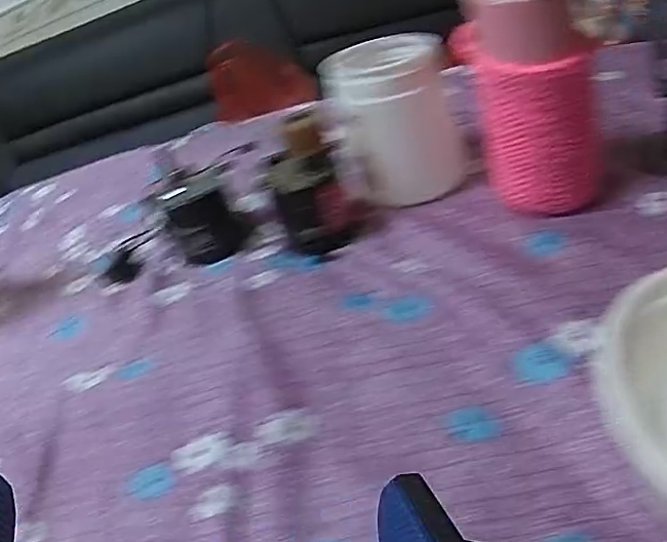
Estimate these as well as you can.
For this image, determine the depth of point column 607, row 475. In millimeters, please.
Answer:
Maybe 243 millimeters.
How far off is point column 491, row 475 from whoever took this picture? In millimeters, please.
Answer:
It's 261 millimeters away.
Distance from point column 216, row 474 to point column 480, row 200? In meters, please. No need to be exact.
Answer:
That's roughly 0.27 meters.
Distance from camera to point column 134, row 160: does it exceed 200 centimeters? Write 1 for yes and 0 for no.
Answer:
0
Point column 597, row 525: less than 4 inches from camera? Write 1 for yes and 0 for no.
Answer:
0
